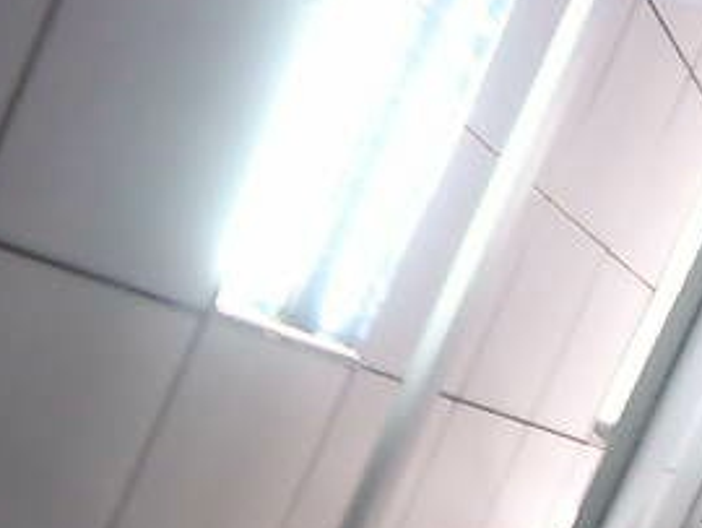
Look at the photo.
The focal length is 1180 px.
| less depth (point (x=474, y=42) vs point (x=61, y=339)) | point (x=61, y=339) |
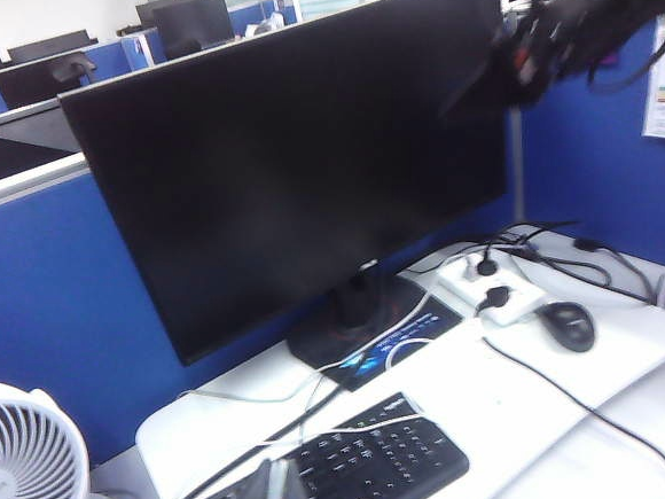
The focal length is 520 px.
| less depth (point (x=122, y=16) vs point (x=181, y=490)) | point (x=181, y=490) |
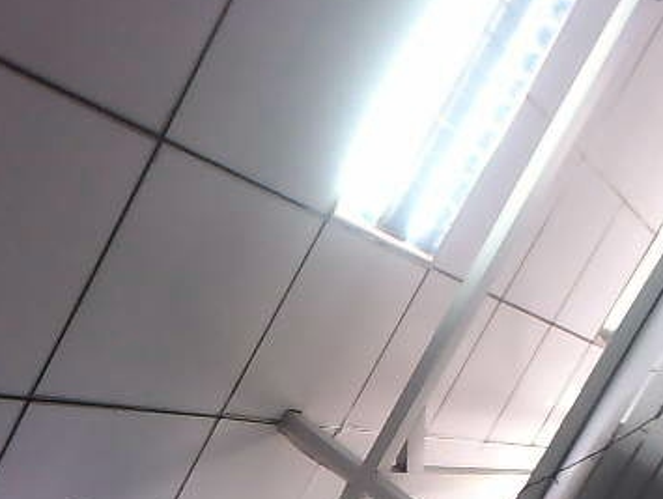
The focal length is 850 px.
| less depth (point (x=154, y=479) vs point (x=114, y=301)) | point (x=114, y=301) |
